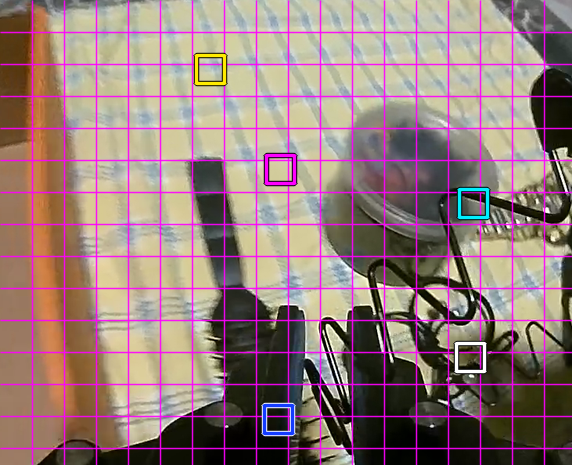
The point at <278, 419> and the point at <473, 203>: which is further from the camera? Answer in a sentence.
When the point at <278, 419> and the point at <473, 203> are compared by camera distance, the farther is the point at <473, 203>.

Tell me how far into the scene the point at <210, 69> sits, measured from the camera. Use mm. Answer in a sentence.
The photo places the point at <210, 69> at a depth of 343 millimeters.

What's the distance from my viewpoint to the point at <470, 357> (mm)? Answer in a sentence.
The point at <470, 357> lies at roughly 244 millimeters from the camera.

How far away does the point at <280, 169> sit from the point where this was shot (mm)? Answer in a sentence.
The depth of the point at <280, 169> is 299 millimeters.

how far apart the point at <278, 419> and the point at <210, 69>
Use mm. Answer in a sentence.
Going straight from the point at <278, 419> to the point at <210, 69> covers 307 millimeters.

